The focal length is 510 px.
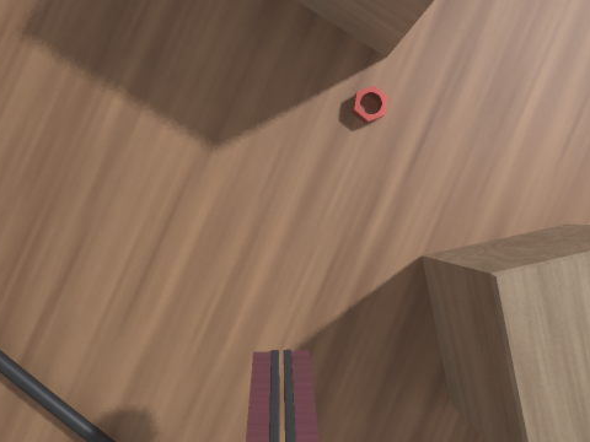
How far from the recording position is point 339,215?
6.28 inches

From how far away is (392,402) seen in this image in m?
0.162

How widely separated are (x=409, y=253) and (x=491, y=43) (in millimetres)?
72

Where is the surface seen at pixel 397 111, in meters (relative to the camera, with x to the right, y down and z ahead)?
(0.032, -0.035, 0.160)

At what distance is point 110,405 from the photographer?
15.5cm

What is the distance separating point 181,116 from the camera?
155mm

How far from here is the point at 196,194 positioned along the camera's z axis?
15.6 cm

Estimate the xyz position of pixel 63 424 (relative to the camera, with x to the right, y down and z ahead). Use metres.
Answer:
(-0.070, 0.062, 0.154)

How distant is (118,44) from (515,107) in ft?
0.413

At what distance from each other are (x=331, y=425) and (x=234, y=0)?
136mm

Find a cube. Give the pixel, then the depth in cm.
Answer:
[568, 333], 11.4 cm

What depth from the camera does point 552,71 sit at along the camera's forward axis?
0.538ft

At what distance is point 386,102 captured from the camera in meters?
0.155

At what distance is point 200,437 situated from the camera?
15.7 cm

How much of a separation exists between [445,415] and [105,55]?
155 mm

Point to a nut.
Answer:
[379,98]
